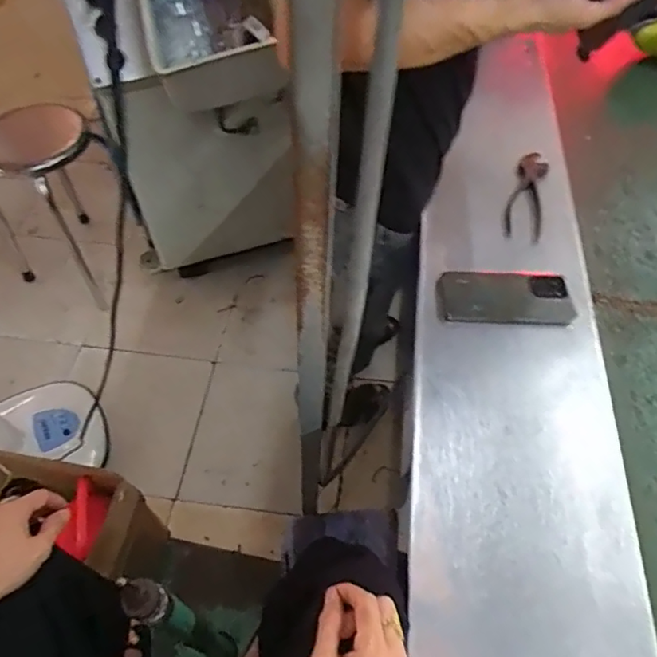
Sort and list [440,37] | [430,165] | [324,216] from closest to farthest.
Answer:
[324,216], [440,37], [430,165]

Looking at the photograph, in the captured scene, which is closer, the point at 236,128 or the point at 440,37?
the point at 440,37

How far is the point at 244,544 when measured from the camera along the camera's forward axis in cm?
129.6

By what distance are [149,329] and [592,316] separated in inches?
52.32

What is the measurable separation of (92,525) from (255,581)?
1.399 feet

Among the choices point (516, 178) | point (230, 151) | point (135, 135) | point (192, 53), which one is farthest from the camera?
point (230, 151)

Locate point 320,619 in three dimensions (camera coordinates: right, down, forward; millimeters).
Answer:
(-6, 247, 459)

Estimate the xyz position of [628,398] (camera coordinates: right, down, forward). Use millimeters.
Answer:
(372, 86, 673)

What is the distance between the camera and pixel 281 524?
1.324 metres

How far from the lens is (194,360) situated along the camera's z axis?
1604 millimetres

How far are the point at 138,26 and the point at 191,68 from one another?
119 millimetres

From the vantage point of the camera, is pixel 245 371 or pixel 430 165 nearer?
pixel 430 165

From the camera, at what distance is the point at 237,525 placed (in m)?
1.325

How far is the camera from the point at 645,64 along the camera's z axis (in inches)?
44.20

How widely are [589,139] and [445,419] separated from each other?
680mm

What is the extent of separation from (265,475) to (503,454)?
90.0 centimetres

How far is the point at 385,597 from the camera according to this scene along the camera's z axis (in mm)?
465

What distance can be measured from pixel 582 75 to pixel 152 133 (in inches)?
38.73

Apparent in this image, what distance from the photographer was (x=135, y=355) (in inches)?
63.15

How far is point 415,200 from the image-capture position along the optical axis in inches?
30.44

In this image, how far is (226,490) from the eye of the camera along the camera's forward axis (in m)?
1.383

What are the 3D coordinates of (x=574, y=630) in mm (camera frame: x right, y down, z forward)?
(230, 282, 508)

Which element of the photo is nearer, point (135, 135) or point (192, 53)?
point (192, 53)
